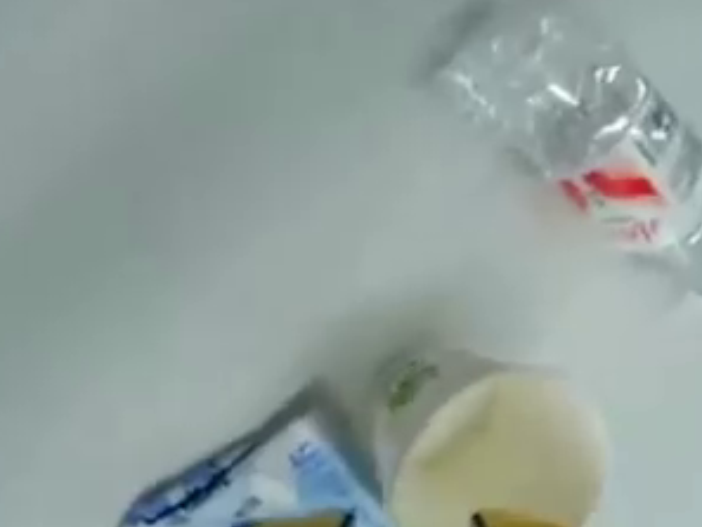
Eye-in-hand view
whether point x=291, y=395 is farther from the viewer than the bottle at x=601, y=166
yes

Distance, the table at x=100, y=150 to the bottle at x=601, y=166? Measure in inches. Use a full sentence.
The straight-line distance between the table at x=100, y=150 and the bottle at x=601, y=166 is 8 in.

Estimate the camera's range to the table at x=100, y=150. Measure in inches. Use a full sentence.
In this image, the depth of the table at x=100, y=150 is roughly 7 in.

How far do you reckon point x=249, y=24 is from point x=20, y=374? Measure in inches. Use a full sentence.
The distance separating point x=249, y=24 and point x=20, y=374 is roughly 7 in.

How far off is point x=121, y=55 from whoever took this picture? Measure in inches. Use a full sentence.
The camera sees point x=121, y=55 at a depth of 7 in.

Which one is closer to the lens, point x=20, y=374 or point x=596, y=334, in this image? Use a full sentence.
Comparing how far point x=20, y=374 and point x=596, y=334 are from the camera, the nearer is point x=20, y=374.

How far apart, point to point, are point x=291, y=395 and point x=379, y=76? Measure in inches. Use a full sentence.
Between point x=291, y=395 and point x=379, y=76, the distance is 5 in.

